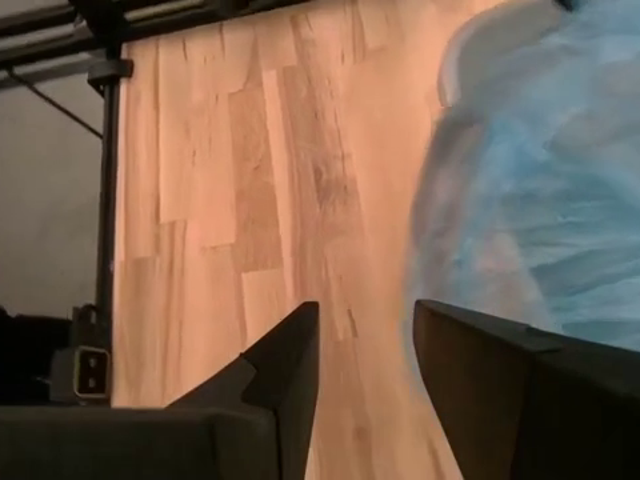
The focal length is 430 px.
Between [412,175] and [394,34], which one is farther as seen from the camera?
[394,34]

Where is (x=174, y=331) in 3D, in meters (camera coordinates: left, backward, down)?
(0.146, -0.431, 0.092)

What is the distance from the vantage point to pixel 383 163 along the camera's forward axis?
46.2cm

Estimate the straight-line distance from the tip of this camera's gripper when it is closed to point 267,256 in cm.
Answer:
34.2

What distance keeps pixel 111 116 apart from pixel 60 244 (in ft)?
3.504

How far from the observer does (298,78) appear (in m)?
0.516

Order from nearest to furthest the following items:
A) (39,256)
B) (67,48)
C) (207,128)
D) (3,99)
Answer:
(207,128) < (67,48) < (39,256) < (3,99)

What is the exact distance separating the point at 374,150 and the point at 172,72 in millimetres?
282

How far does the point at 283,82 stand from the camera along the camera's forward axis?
1.695 feet

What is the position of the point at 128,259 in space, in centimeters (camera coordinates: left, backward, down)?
(20.7, -46.6, 2.1)

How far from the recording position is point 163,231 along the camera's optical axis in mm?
471

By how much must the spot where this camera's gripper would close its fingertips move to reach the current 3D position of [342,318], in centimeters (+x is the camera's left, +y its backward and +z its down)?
(-0.9, -30.3, 5.5)

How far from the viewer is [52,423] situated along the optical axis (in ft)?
0.115

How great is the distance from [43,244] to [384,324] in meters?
1.409

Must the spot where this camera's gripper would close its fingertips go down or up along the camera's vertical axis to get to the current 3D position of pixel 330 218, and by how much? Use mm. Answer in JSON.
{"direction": "up", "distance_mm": 42}

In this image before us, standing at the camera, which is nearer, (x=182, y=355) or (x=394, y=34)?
(x=182, y=355)

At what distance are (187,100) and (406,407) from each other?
425mm

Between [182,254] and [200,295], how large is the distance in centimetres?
5.2

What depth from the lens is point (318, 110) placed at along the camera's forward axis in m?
0.497

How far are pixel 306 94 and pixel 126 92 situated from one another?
9.20 inches

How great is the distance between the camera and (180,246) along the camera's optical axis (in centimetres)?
46.2

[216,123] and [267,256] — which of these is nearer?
[267,256]

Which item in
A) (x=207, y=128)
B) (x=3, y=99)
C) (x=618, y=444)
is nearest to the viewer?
(x=618, y=444)

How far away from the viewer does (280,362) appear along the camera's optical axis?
2.79 inches

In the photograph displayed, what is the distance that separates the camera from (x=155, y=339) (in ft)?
1.414

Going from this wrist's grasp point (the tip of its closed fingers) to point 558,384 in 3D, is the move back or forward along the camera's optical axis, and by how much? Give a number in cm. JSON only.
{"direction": "back", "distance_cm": 5.1}

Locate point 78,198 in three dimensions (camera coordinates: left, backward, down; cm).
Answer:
(82.3, -146.5, -14.3)
